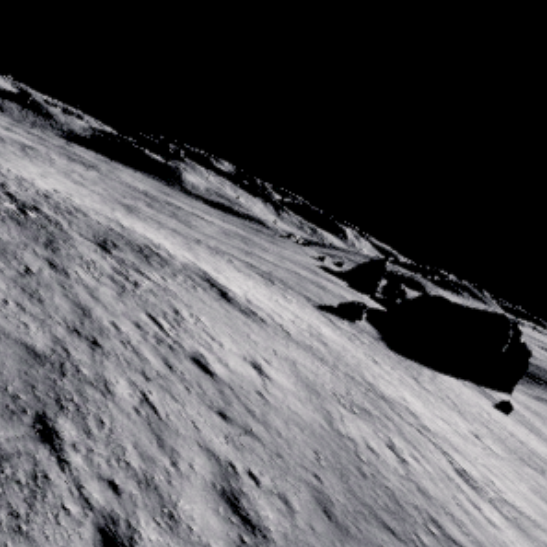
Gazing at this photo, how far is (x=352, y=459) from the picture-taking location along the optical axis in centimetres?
1593

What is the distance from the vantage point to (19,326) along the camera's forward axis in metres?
11.3

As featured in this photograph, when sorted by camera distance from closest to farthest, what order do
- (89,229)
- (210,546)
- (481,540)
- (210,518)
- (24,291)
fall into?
(210,546) < (210,518) < (24,291) < (481,540) < (89,229)

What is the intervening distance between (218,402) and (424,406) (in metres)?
18.6

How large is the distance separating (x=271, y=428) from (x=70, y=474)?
269 inches

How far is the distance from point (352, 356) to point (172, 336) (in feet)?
54.1

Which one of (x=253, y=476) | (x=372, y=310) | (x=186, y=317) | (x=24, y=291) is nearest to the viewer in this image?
(x=253, y=476)

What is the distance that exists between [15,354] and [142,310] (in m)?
6.83

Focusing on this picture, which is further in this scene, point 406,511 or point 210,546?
point 406,511

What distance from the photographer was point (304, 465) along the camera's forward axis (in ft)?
45.1

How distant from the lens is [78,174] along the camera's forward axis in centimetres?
6283

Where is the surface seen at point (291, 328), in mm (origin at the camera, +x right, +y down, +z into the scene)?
(667, 2663, 28630)

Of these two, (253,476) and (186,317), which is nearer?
(253,476)

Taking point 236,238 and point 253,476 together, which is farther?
point 236,238

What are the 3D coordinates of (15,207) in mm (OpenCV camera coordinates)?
(-9634, -2454, 20639)

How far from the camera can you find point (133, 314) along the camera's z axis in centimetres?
1621

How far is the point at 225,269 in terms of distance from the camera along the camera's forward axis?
36080 mm

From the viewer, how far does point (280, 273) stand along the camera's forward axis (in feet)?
175

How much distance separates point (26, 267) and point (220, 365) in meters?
5.94

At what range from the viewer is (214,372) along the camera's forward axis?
1558 cm

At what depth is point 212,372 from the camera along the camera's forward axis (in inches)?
610

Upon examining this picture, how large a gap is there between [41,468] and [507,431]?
3930 cm

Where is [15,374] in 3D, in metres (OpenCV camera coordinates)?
(-4.53, 1.79, 9.70)
